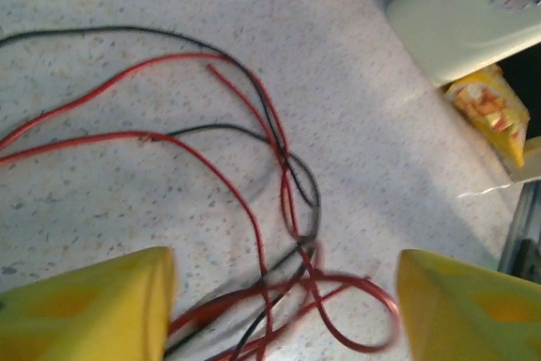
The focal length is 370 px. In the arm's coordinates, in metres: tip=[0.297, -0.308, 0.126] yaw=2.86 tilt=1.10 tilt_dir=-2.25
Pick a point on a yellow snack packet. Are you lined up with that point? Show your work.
Yellow snack packet: at (483, 95)
Spot straight below the gripper: (142, 295)
Gap right in the image ~ 0.345 m
Gap up in the image ~ 0.232 m
Image right, in the arm's axes = (cos(yaw), sin(yaw)) = (cos(2.86), sin(2.86)) = (-0.961, 0.278)
Image up, in the arm's axes = (-sin(yaw), cos(yaw)) = (-0.278, -0.961)
Move = gap right * image right + gap up * image up = 0.345 * (-0.961, 0.278) + 0.232 * (-0.278, -0.961) = (-0.396, -0.127) m
Goal = tip + move = (0.297, -0.308) + (-0.396, -0.127) = (-0.099, -0.435) m
Length of the move = sqrt((-0.396)**2 + (-0.127)**2) = 0.416 m
Lined up (within 0.02 m)? 0.416 >= 0.02, so no
